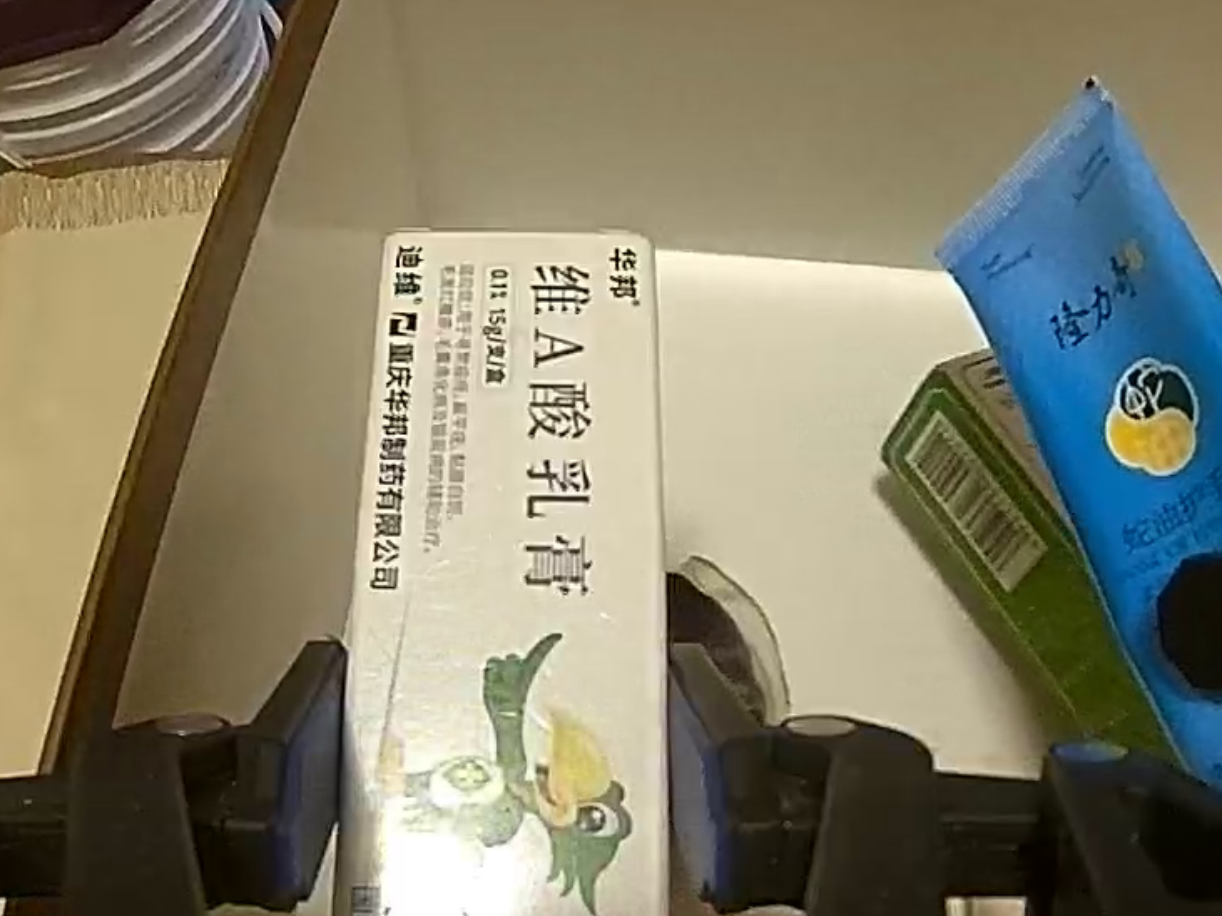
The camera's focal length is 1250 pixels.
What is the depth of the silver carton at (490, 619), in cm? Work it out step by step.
Real size ≈ 3.8 cm
Edges: (348, 617), (664, 622)
Size in the image = sqrt((664 - 348)^2 + (622 - 617)^2) = 316 px
Distance from the camera = focal length * real size / size in the image = 1250 * 3.8 / 316 = 15.0 cm
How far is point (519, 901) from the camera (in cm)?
13.1
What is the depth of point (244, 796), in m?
0.106
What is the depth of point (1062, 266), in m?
0.187
